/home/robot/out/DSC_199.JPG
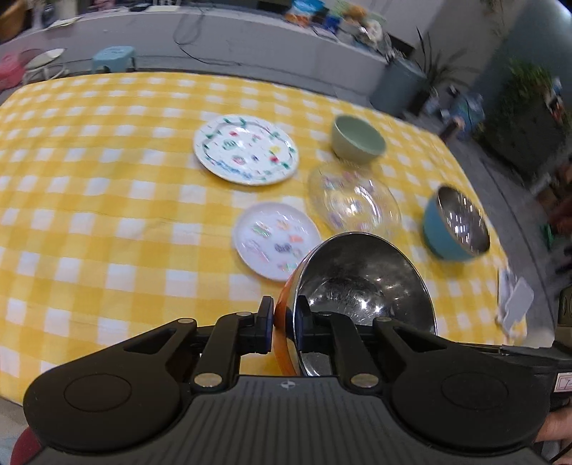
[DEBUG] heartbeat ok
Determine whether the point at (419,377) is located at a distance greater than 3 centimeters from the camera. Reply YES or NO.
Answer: YES.
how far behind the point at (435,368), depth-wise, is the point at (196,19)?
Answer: About 100.1 centimeters.
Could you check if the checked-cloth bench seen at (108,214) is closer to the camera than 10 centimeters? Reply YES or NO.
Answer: NO.
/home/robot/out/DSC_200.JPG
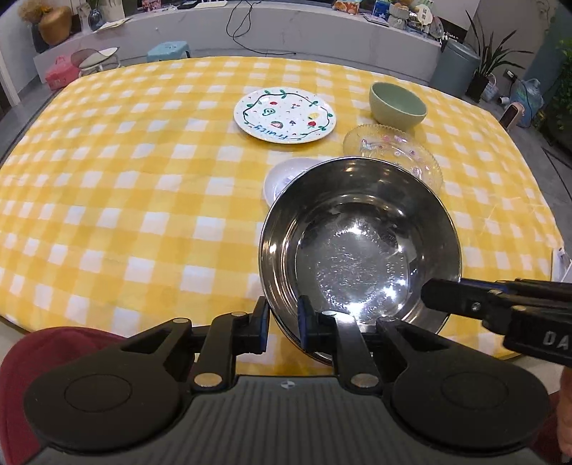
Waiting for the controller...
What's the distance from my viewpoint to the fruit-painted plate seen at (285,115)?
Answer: About 35.8 centimeters.
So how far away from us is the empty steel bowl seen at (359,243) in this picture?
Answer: About 18.0 centimeters.
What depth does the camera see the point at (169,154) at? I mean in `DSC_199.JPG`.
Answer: About 31.6 centimeters.
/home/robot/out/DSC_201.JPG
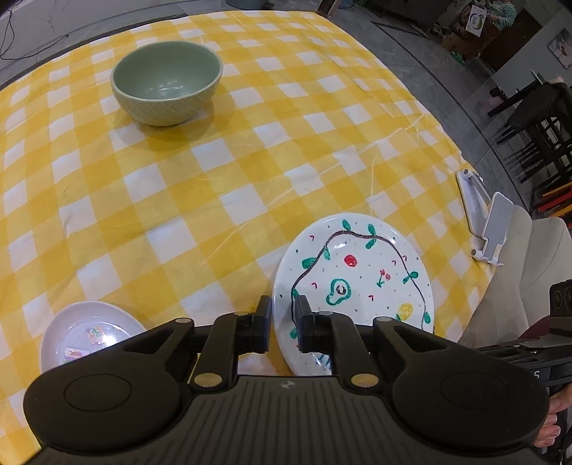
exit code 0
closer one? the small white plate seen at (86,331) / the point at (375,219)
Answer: The small white plate seen at (86,331).
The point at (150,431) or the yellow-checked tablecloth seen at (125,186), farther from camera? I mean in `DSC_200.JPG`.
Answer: The yellow-checked tablecloth seen at (125,186).
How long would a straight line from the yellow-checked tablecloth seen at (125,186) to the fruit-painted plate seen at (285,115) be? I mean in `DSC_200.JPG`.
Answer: About 23.9 centimeters.
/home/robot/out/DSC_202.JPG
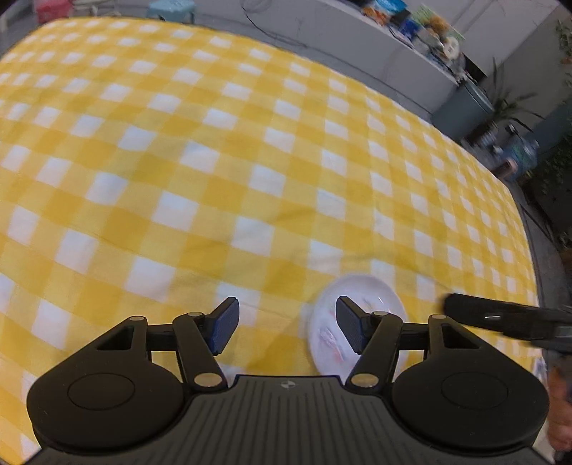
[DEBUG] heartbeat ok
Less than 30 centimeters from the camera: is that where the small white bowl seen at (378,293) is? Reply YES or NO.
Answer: YES.
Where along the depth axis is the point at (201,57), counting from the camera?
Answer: About 27.4 centimeters.
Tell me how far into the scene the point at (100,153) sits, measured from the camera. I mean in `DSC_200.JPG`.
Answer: About 30.8 centimeters.
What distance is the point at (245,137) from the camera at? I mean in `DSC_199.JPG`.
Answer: About 36.7 centimeters.
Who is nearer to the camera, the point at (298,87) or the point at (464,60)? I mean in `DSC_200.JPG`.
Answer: The point at (298,87).
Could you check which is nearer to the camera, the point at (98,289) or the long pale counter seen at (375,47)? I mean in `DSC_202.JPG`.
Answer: The point at (98,289).
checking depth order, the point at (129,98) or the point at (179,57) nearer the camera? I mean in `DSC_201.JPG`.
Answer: The point at (129,98).
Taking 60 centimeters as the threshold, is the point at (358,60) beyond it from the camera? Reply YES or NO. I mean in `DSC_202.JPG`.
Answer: YES.
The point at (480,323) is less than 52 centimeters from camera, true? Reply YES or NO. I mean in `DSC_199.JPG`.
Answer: YES.
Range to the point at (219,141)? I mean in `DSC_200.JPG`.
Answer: About 32.7 centimeters.
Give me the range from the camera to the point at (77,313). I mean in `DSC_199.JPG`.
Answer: About 18.6 centimeters.
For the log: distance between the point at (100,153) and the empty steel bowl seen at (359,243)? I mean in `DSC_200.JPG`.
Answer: About 37.2 centimeters.
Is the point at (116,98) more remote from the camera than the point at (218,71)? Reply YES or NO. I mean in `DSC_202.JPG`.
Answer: NO.
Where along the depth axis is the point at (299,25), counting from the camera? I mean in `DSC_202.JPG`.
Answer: About 110.4 centimeters.
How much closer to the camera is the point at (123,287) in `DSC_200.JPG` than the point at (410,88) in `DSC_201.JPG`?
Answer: 101.1 centimeters.
